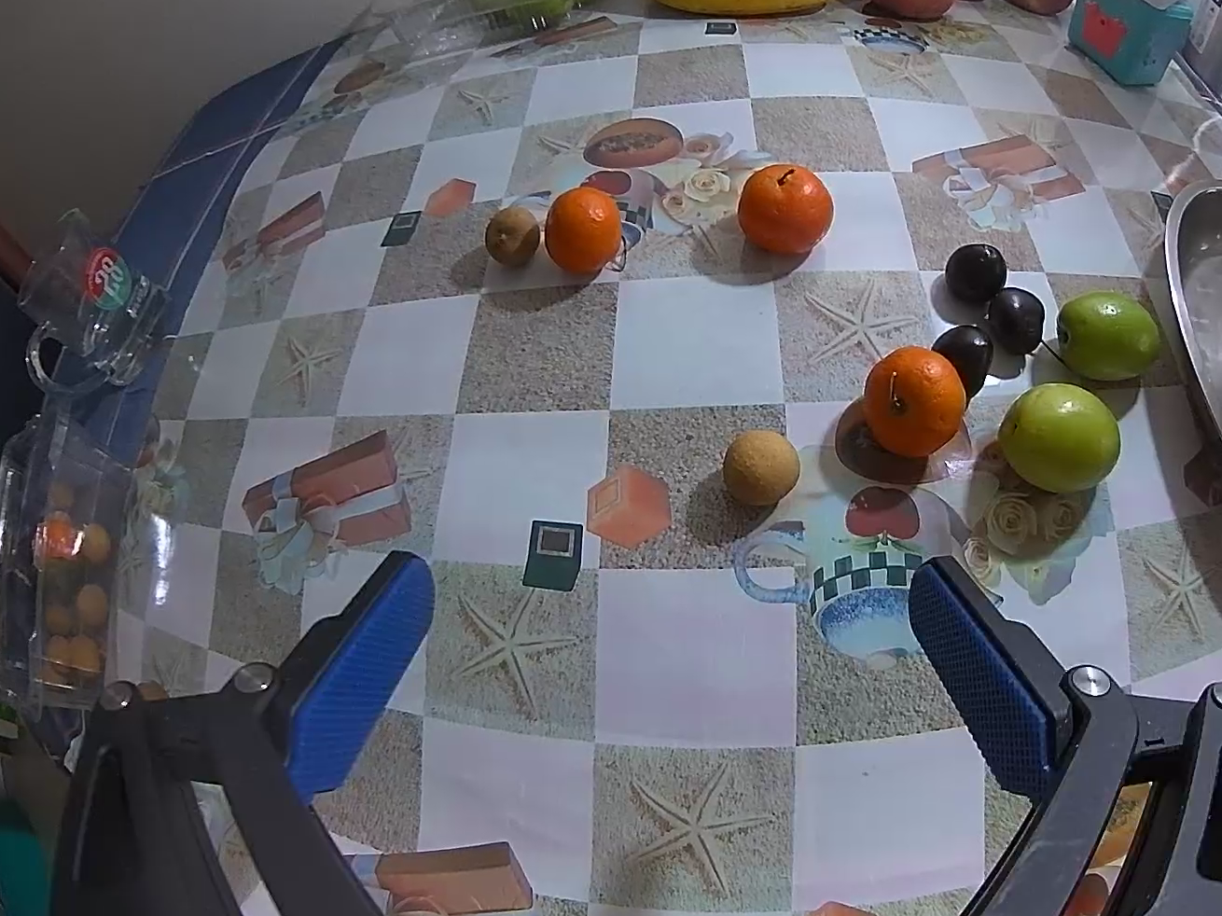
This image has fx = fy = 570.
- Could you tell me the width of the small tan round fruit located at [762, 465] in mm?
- About 25 mm.
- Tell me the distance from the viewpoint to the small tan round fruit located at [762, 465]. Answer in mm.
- About 180 mm.
